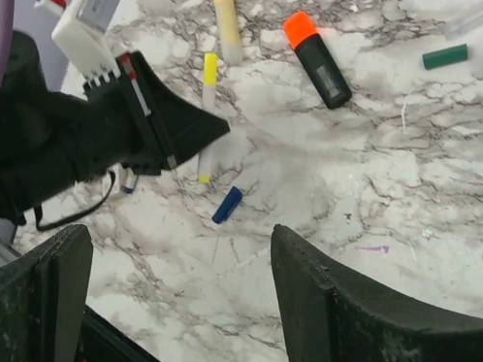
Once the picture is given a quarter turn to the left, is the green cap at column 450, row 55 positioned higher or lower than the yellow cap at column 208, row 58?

higher

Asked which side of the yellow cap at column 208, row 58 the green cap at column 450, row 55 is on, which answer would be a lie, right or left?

left

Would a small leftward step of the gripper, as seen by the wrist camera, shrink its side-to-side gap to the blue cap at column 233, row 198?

no

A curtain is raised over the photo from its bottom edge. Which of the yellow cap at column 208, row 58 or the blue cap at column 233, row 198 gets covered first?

the blue cap

